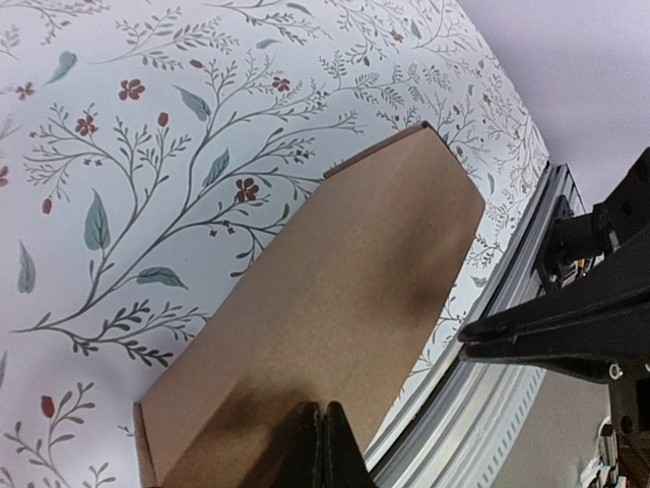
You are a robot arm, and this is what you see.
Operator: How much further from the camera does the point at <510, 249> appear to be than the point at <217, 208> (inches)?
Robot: approximately 6.3 in
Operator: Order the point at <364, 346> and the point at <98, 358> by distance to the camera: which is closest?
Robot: the point at <364, 346>
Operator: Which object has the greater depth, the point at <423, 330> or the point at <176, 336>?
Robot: the point at <176, 336>
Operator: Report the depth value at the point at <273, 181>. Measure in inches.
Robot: approximately 8.3 in
